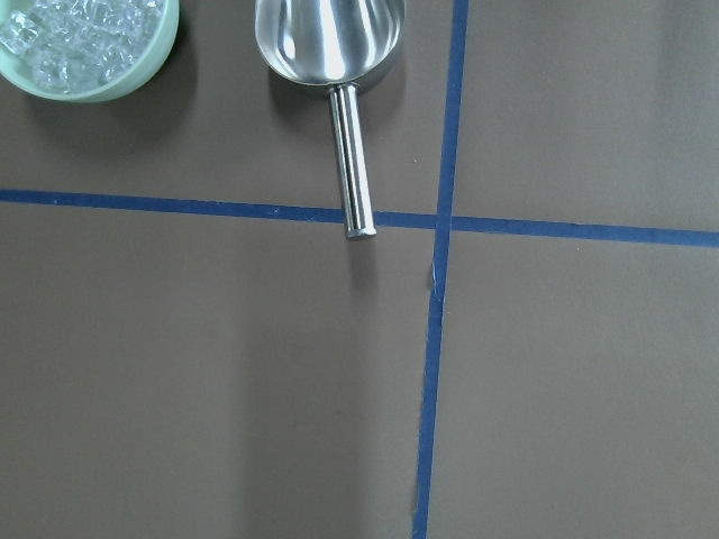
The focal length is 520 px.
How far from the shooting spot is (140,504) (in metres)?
0.382

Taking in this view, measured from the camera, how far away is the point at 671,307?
1.127 feet

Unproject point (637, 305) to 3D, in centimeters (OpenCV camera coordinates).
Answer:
(18.4, 2.5, 34.6)

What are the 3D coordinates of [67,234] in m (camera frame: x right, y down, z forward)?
(-0.219, -0.025, 0.388)

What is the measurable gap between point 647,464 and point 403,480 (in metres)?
0.163

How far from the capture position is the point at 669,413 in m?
0.343

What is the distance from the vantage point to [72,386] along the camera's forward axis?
0.388m

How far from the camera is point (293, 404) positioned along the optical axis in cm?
37.0

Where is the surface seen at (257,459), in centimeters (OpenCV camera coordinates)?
(-7.4, 13.8, 37.3)

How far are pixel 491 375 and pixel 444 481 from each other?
0.264 ft

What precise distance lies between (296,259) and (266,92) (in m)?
0.122

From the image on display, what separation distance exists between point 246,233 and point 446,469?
0.218 metres

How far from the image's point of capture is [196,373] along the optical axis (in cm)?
37.8

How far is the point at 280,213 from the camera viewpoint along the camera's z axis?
14.61 inches

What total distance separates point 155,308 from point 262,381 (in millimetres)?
95

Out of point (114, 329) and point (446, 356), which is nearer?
point (446, 356)

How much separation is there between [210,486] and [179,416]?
56mm

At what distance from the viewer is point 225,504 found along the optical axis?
14.78 inches

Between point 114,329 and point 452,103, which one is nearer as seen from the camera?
point 452,103

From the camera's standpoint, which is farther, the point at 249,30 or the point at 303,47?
the point at 249,30

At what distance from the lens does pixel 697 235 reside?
34.2 centimetres
